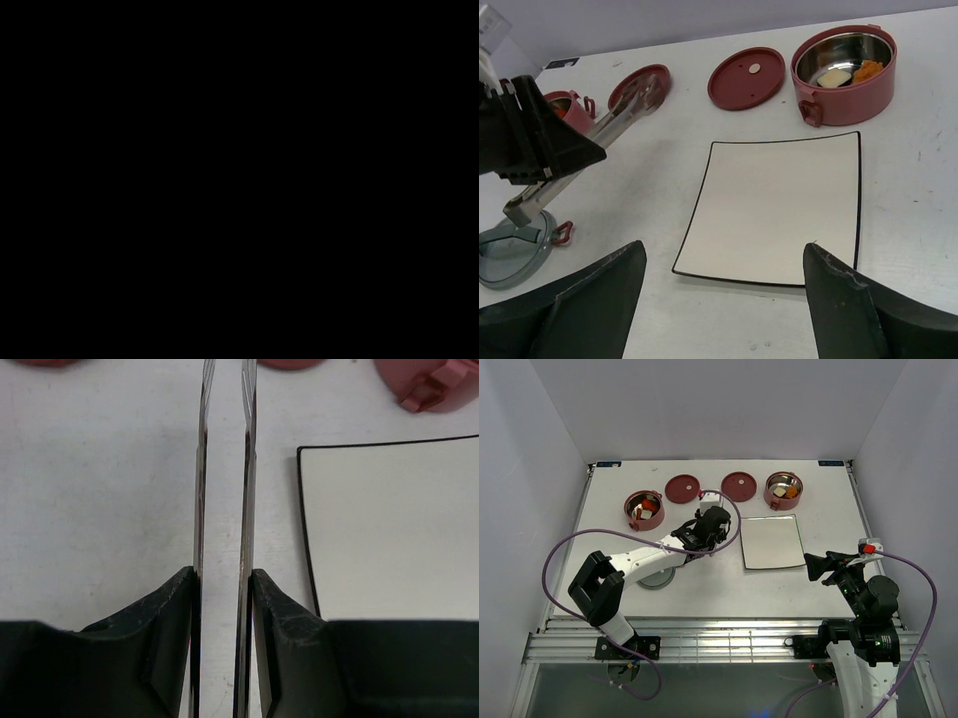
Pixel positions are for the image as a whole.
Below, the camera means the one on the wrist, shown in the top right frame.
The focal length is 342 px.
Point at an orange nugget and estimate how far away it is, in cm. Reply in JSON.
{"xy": [868, 69], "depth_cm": 48.0}
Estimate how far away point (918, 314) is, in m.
0.073
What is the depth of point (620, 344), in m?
0.119
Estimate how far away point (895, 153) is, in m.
0.441
